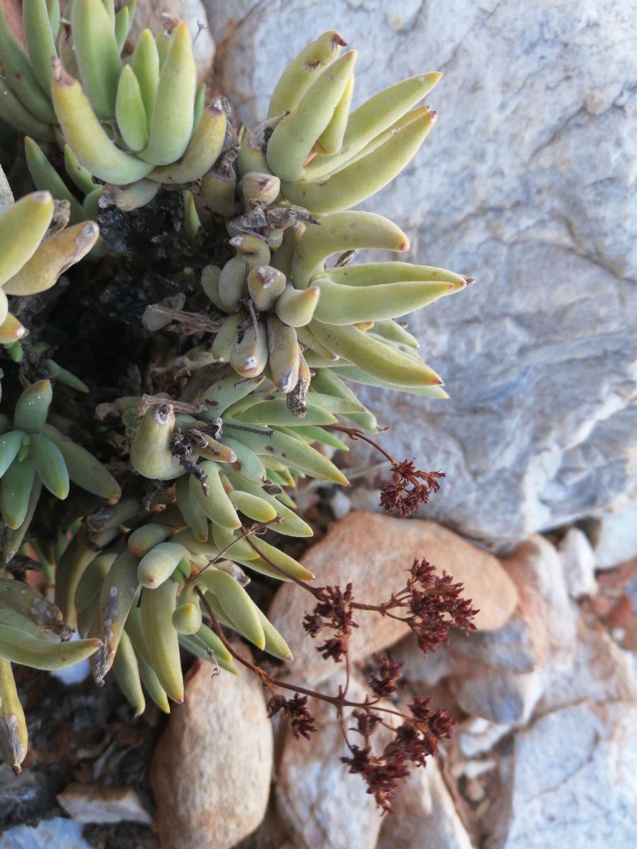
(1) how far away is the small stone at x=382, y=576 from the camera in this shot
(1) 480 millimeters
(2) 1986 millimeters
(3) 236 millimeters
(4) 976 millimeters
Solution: (1)
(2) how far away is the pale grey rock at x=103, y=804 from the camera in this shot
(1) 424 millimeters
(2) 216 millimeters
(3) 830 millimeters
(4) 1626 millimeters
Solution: (1)
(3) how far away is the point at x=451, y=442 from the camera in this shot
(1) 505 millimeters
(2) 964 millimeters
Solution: (1)
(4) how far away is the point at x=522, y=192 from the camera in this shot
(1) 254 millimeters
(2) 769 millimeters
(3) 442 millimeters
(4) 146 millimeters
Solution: (3)
